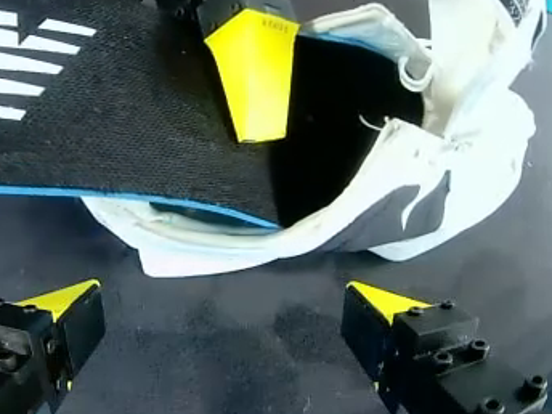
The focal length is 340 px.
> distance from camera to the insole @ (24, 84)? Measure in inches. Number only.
2.1
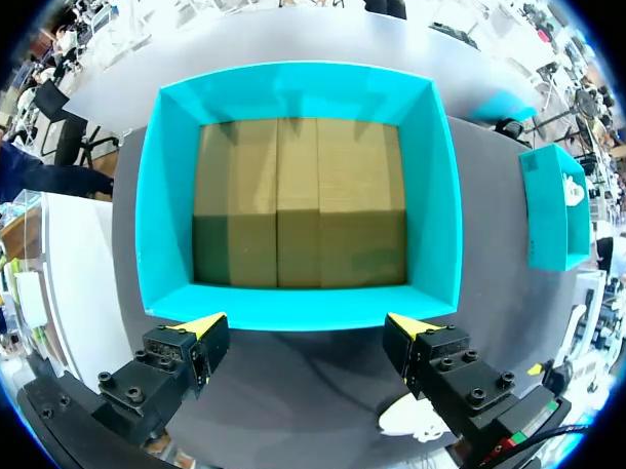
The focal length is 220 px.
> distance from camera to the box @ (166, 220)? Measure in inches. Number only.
9.8
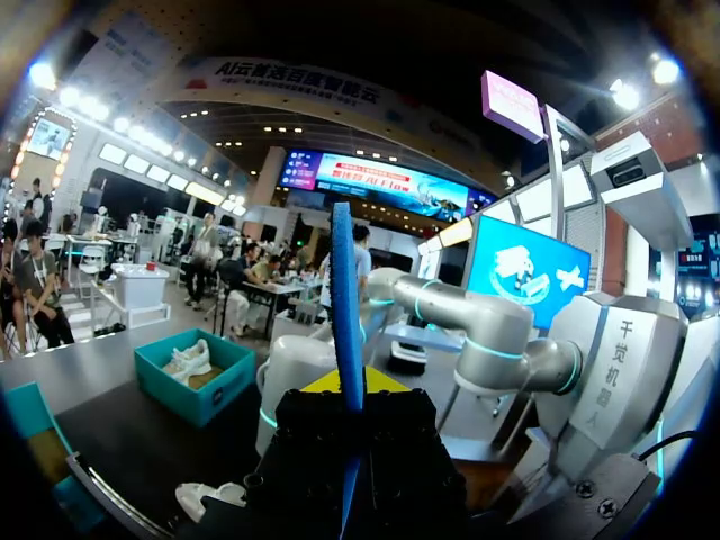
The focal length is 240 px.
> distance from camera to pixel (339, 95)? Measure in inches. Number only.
152.4
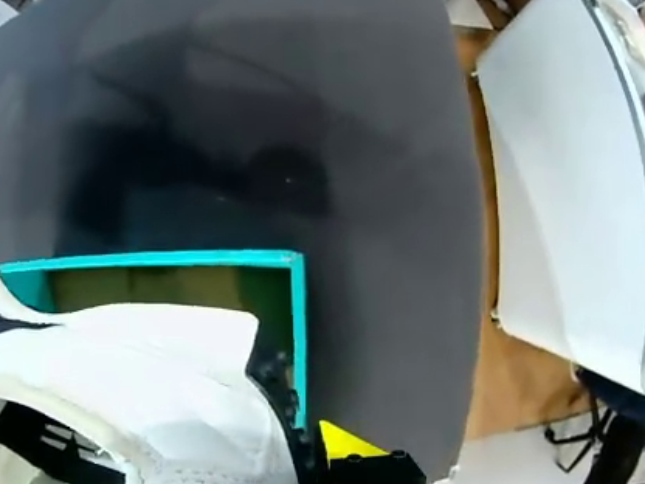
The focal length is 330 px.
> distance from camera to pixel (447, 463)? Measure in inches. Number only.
14.9
